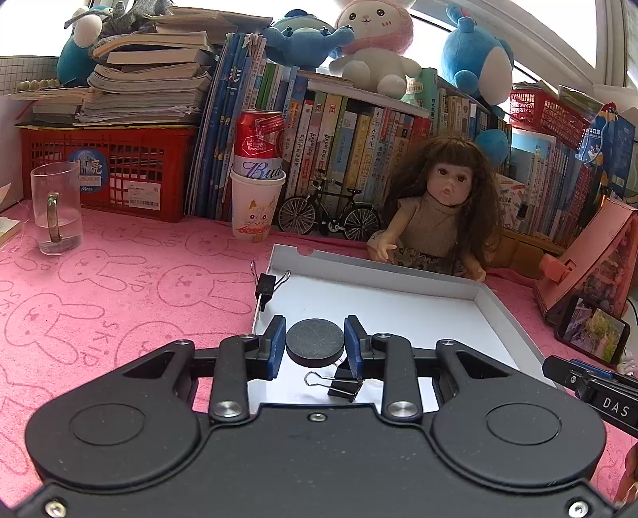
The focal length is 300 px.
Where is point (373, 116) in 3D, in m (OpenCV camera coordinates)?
(0.093, -0.220, 0.448)

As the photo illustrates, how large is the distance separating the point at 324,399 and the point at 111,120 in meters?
0.453

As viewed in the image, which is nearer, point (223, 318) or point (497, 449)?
point (497, 449)

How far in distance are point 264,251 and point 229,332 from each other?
0.172 m

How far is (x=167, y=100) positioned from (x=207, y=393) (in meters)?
0.375

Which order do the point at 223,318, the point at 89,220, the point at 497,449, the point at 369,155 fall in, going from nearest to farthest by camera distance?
the point at 497,449
the point at 223,318
the point at 89,220
the point at 369,155

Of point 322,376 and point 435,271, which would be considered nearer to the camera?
point 322,376

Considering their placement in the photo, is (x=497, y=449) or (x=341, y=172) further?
(x=341, y=172)

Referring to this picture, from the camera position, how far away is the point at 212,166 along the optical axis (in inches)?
16.76

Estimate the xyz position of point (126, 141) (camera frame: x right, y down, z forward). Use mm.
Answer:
(-289, -166, 361)

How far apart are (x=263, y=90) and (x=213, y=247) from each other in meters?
0.244

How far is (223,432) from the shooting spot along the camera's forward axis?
51 mm

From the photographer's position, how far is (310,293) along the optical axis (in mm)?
328

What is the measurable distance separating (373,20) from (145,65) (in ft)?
1.300

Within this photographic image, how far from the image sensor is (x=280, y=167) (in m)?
0.383

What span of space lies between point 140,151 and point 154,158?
2.7 centimetres

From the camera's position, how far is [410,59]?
1.438ft

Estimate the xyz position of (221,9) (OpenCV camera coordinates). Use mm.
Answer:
(-213, -540, 474)

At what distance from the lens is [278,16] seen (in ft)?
1.497

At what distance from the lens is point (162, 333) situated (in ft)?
0.731

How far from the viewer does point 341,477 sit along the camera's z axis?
41mm

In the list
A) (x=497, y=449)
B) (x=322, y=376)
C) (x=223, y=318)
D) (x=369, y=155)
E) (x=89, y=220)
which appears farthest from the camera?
(x=369, y=155)

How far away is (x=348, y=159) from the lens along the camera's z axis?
484 millimetres
